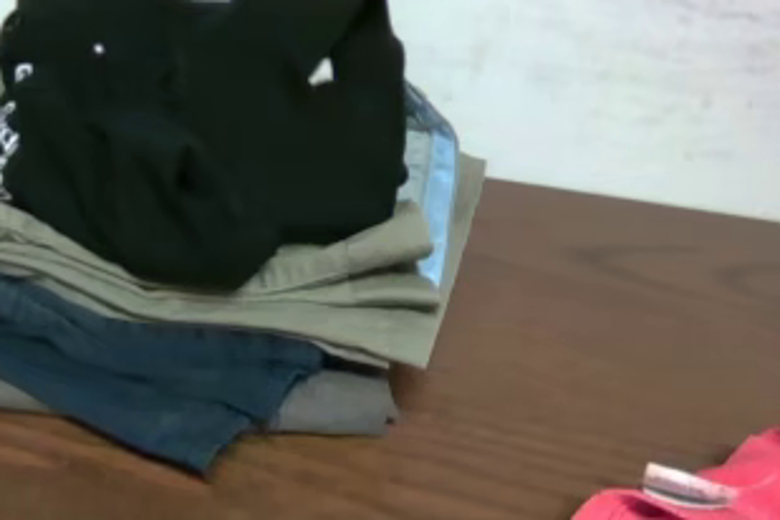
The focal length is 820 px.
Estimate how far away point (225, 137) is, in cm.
36.9
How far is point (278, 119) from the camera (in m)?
0.381
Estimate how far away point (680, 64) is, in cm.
54.6
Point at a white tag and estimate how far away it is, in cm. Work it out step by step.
Location: (675, 485)
Endpoints: (645, 477), (729, 505)
Apparent size = sqrt((729 - 645)^2 + (505 - 477)^2) = 89 px
True size: about 3.4 cm
Distance = focal length * true size / apparent size = 820 * 3.4 / 89 = 31.3 cm
